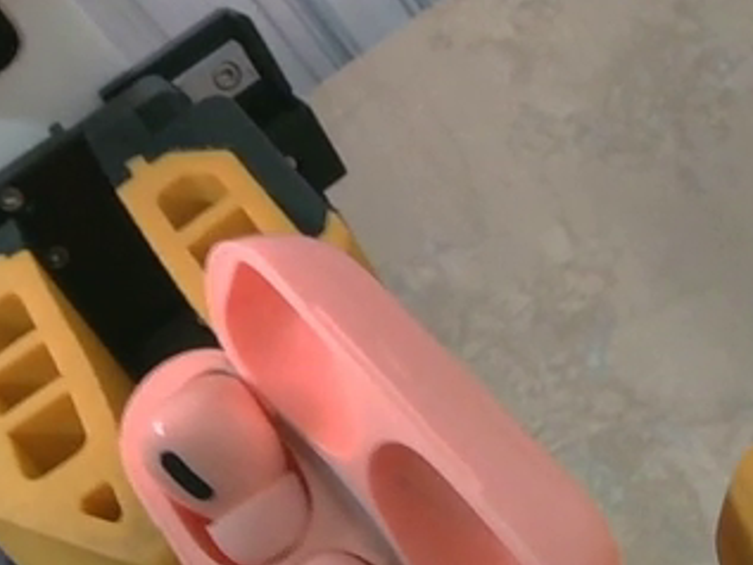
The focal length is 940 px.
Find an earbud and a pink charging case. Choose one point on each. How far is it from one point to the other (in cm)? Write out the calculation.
Earbud: pixel (217, 459), depth: about 10.5 cm
Pink charging case: pixel (428, 483), depth: about 9.6 cm
Gap in the image plane: about 2.2 cm
Depth gap = 10.5 - 9.6 = 0.9 cm
Distance = sqrt(gap in the image plane^2 + depth gap^2) = sqrt(2.2^2 + 0.9^2) = 2.4 cm
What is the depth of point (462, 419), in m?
0.09
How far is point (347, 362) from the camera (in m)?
0.10
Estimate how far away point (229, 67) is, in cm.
19.3
